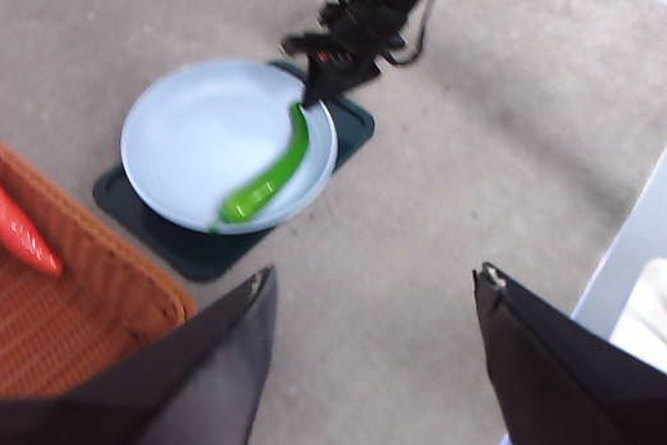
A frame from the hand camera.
sideways and vertical correction to aim the gripper at the brown woven wicker basket at (38, 333)? Roughly is fine. Say it as you would aloud.
Answer: Two hundred seventy-one millimetres left / two hundred seventeen millimetres down.
tool tip to the glossy green pepper at (247, 200), distance please
Roughly is fine. Say it as you would aloud.
Answer: Four hundred forty-one millimetres.
Project the fingertip-to-brown woven wicker basket at (38, 333) vector onto the approach axis: how long is it? Roughly is fine. Say it as you would aloud.
Answer: Two hundred seventy-seven millimetres.
